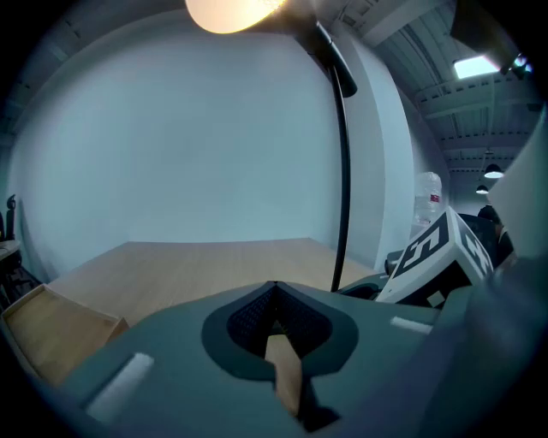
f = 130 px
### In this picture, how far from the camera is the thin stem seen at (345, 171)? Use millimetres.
The thin stem seen at (345, 171) has a depth from the camera of 146 mm.

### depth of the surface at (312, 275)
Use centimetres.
The distance from the camera to the surface at (312, 275) is 34.0 cm.

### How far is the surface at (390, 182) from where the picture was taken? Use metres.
The distance from the camera to the surface at (390, 182) is 0.565 m.

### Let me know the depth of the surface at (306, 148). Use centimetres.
The surface at (306, 148) appears at a camera distance of 65.8 cm.

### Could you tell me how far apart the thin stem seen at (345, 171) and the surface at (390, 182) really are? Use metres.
A string stretched from the thin stem seen at (345, 171) to the surface at (390, 182) would measure 0.709 m.

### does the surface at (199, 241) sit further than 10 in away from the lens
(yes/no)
Yes.

